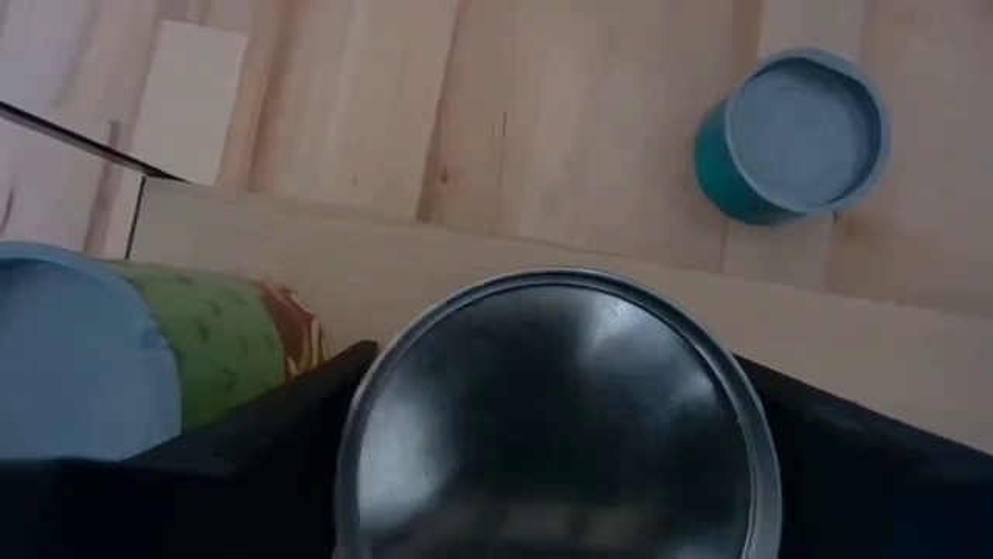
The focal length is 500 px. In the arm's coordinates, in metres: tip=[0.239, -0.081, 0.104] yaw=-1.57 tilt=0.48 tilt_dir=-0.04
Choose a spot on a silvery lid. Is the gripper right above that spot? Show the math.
Silvery lid: at (560, 412)
Where the gripper would land: (546, 372)
Error right in the picture ≈ 0.000 m
Error up in the picture ≈ -0.005 m
Picture right, in the arm's axes = (cos(yaw), sin(yaw)) = (cos(-1.57), sin(-1.57)) = (0.001, -1.000)
Picture up, in the arm's axes = (-sin(yaw), cos(yaw)) = (1.000, 0.001)
Move = error right × picture right + error up × picture up = 0.000 × (0.001, -1.000) + (-0.005) × (1.000, 0.001) = (-0.005, 0.000) m
Target = tip + move = (0.239, -0.081) + (-0.005, 0.000) = (0.234, -0.081) m
Distance to move = √((-0.005)² + 0.000²) = 0.005 m
Lined up (within 0.02 m)? 0.005 < 0.02, so yes
